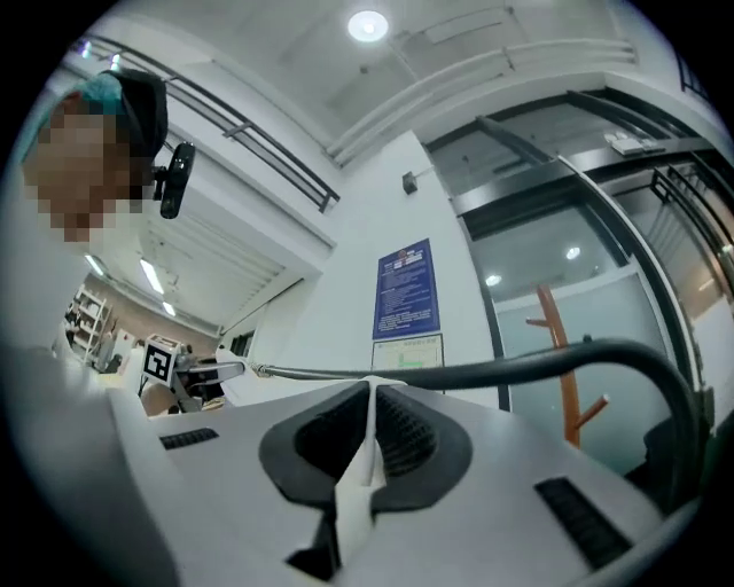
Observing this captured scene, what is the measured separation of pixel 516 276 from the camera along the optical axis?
78.4 cm

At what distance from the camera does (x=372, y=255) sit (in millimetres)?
1020

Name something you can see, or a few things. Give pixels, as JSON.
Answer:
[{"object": "rail", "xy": [551, 362]}]

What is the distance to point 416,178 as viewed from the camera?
111.0cm

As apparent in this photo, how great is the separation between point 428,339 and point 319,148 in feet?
11.301

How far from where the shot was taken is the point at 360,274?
1010 mm

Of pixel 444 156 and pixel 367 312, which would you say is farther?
pixel 444 156

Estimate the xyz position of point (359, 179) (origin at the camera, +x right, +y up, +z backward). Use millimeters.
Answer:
(-166, 1542, -2035)

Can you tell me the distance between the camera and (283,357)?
1.223 metres

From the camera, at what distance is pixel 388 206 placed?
117.1 cm

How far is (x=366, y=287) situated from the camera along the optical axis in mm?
918

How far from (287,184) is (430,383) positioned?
63.39 inches

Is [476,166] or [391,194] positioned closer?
[391,194]

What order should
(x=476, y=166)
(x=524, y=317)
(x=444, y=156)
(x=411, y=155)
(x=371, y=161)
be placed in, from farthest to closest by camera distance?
(x=371, y=161) → (x=444, y=156) → (x=476, y=166) → (x=411, y=155) → (x=524, y=317)

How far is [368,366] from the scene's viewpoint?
0.682 m

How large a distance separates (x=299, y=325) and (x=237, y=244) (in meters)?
1.178

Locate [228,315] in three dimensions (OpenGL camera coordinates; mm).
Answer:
(-3350, -466, -3365)

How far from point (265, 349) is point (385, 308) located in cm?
149.8
